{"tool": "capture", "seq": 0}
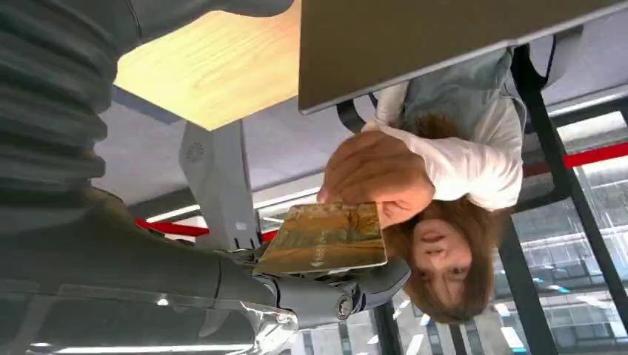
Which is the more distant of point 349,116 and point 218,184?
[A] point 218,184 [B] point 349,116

[A] point 218,184

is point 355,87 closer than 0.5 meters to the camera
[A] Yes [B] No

[A] Yes

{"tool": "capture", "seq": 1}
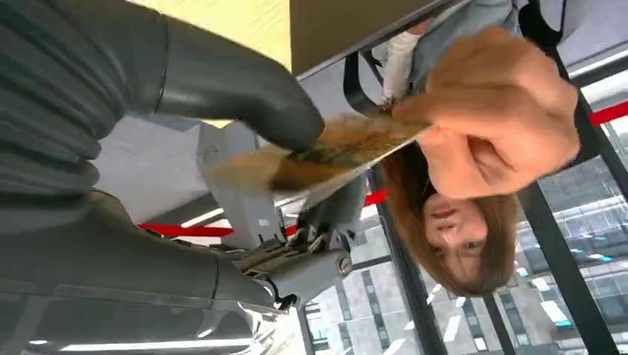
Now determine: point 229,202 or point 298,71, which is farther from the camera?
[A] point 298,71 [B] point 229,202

[B] point 229,202

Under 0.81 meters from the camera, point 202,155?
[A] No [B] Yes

[A] No

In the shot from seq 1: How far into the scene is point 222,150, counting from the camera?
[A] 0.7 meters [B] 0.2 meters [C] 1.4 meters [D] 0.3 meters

[C] 1.4 meters

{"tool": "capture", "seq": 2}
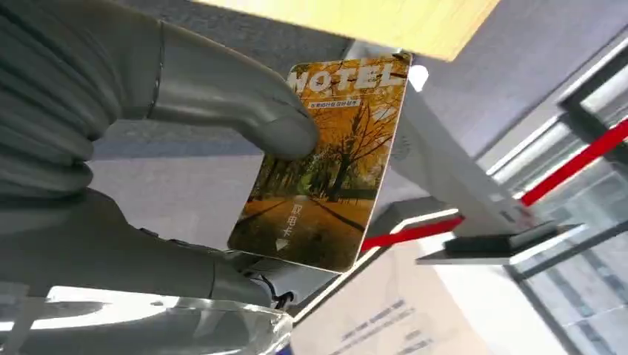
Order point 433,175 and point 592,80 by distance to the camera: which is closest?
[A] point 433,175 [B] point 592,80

[A] point 433,175

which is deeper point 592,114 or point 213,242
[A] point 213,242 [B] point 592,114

[B] point 592,114

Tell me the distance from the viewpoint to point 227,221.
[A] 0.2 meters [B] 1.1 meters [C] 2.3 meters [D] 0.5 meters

[C] 2.3 meters

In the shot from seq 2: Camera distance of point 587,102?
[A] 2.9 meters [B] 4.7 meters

[A] 2.9 meters

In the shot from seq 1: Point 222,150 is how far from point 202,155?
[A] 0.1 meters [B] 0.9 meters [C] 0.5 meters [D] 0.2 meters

[A] 0.1 meters

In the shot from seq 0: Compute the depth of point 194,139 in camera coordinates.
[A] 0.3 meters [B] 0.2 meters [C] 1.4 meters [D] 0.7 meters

[C] 1.4 meters

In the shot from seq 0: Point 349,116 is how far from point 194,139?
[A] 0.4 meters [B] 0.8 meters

[B] 0.8 meters

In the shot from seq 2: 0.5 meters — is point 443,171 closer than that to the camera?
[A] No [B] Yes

[A] No

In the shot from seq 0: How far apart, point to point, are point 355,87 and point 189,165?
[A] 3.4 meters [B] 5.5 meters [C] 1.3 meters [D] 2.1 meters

[C] 1.3 meters

